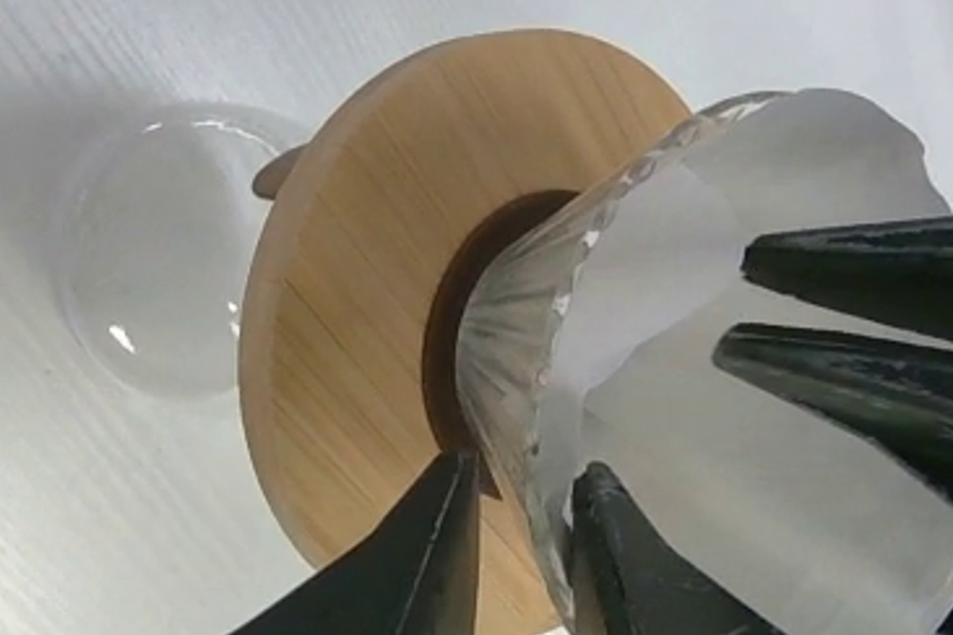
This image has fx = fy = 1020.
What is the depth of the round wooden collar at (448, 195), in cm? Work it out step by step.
Actual span ≈ 9.5 cm
Opposite edges: (255, 471), (563, 32)
Span in the image = √((563 - 255)² + (471 - 32)²) = 536 px
Distance from the camera = focal length × actual span / span in the image = 1020 × 9.5 / 536 = 18.1 cm
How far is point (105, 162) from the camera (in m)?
0.277
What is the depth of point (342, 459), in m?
0.172
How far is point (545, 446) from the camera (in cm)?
13.1
